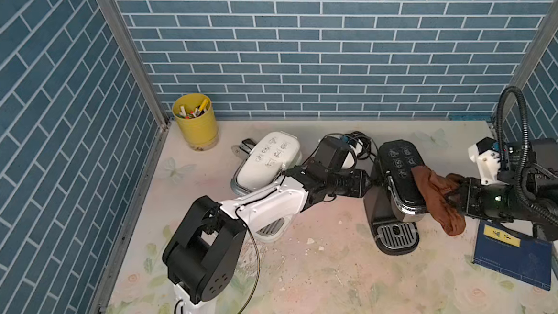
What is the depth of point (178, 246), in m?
0.518
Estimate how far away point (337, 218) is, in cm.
99.2
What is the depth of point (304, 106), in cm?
123.2
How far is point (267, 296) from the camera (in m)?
0.854
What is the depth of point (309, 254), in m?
0.922
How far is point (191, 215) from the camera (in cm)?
52.0
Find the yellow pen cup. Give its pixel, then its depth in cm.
(195, 116), 103.9 cm
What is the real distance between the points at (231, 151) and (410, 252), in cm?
62.2
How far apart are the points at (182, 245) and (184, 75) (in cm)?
76.4
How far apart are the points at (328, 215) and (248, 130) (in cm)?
42.5
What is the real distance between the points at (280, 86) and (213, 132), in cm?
26.5
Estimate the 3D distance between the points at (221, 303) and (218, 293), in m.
0.361
